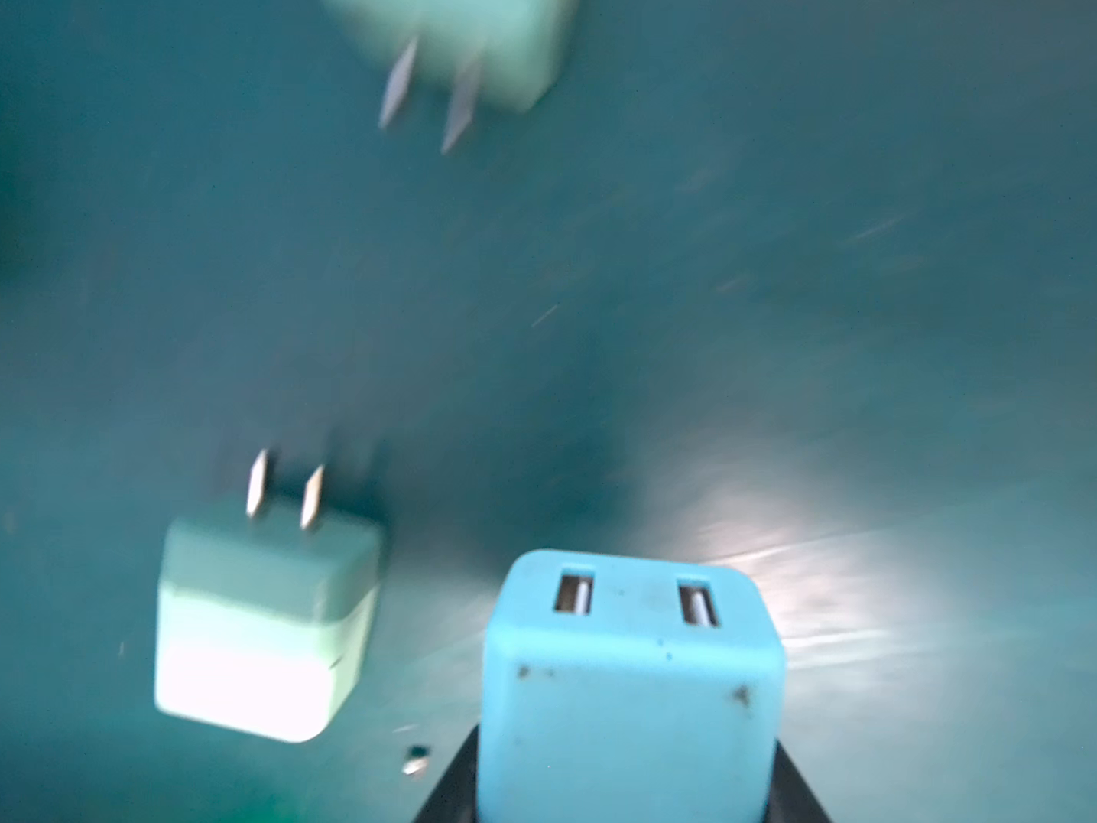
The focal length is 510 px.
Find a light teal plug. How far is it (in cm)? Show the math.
Position in the image: (628, 701)
Endpoints: (482, 700), (781, 714)
Apparent size = √((781 − 482)² + (714 − 700)²) = 299 px
Actual size ≈ 4.4 cm
Distance = focal length × actual size ÷ apparent size = 510 × 4.4 ÷ 299 = 7.5 cm
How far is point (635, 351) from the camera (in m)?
0.133
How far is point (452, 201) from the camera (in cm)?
12.5
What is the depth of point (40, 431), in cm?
13.5
